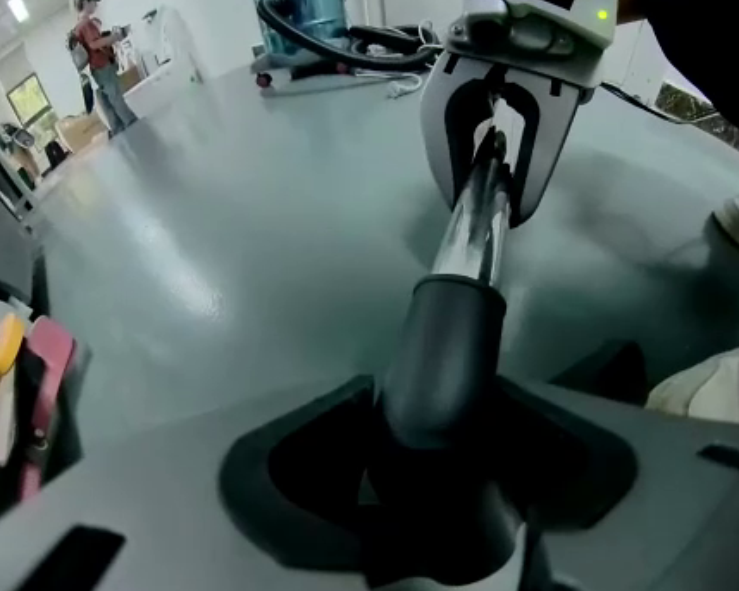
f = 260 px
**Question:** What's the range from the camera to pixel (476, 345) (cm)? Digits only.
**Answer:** 8.3

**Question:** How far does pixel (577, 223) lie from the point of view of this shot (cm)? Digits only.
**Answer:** 22.6

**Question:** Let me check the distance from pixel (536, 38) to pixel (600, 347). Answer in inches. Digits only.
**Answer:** 9.0

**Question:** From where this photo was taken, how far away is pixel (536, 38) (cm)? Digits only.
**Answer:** 8.0

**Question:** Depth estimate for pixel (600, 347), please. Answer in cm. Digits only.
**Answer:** 16.1

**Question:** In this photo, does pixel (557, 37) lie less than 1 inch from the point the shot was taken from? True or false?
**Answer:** false

